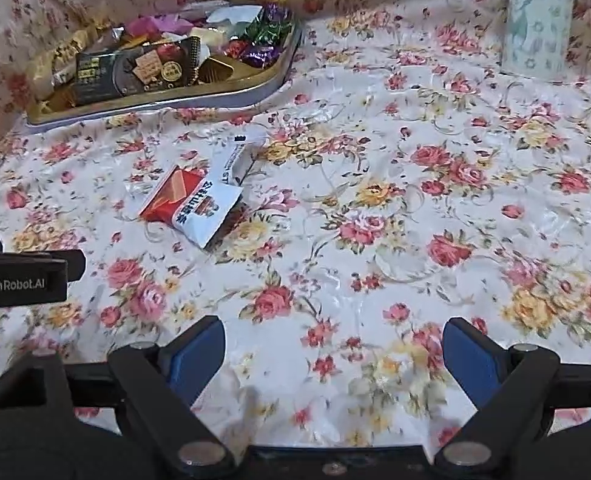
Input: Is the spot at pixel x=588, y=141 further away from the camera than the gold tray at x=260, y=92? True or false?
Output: false
